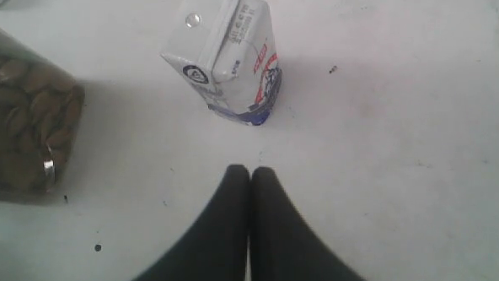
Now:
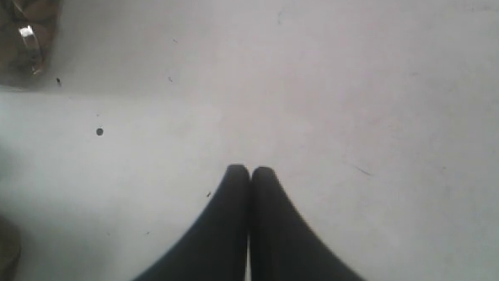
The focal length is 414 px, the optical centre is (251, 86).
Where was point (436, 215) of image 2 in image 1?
out of view
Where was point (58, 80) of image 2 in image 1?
[65, 197]
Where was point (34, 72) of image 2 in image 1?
[46, 190]
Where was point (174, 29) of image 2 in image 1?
[171, 159]
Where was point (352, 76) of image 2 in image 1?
[317, 212]
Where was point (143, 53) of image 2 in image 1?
[143, 178]
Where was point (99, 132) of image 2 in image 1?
[97, 248]
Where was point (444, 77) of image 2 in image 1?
[389, 219]
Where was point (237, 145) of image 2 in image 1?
hidden
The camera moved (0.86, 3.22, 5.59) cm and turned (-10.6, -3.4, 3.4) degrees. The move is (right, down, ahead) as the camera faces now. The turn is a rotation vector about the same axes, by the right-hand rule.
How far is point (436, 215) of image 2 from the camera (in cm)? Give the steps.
Match in image 1: out of view, so can't triangulate
Estimated depth ≈ 19.6 cm
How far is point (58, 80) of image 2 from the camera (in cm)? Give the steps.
Match in image 1: (65, 197)
Lens distortion: small
With the camera's turn undone = (65, 197) rotated by (10.6, 3.4, -3.4) degrees = (104, 126)
Shift in x = 104 − 58 = 46 px
Pixels from centre = 104 − 251 = -147 px
Depth = (focal length × move right − pixels from centre × move ahead) ÷ shift = (414 × 0.86 − (-147) × 5.59) ÷ 46 = (356.04 − (-821.73)) ÷ 46 = 1177.77 ÷ 46 = 25.6 cm
